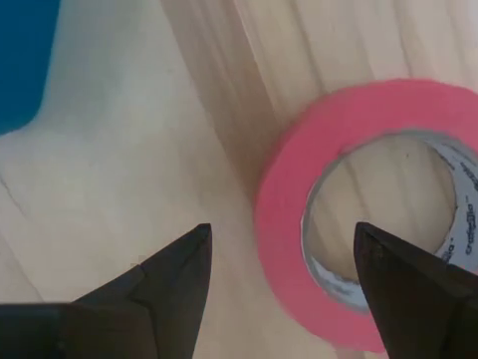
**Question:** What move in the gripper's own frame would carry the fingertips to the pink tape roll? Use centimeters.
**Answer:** 5 cm to the right, 4 cm up and 2 cm forward

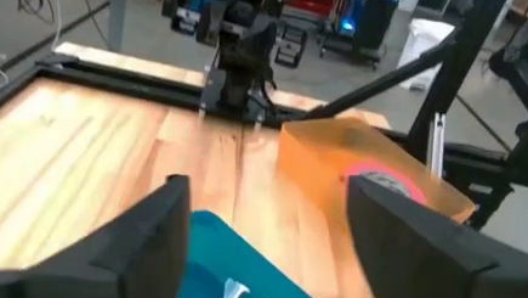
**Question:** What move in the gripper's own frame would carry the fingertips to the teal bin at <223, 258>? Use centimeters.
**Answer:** 2 cm to the left, 21 cm down and 24 cm forward

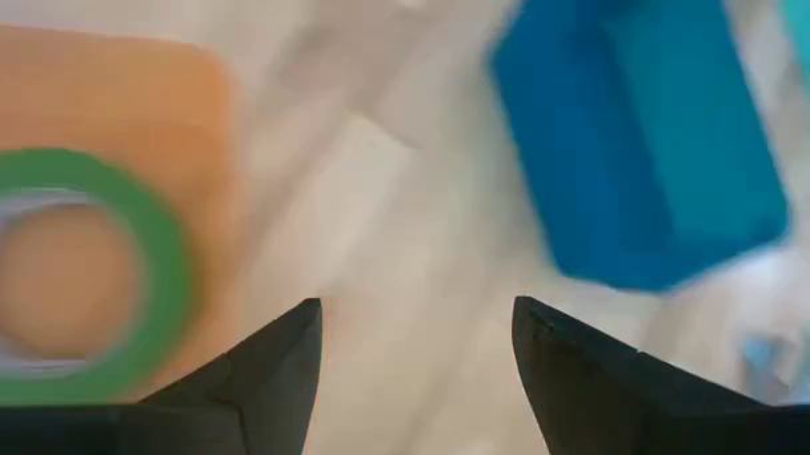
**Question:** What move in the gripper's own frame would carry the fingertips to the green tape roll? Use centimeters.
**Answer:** 17 cm to the left, 2 cm up and 9 cm forward

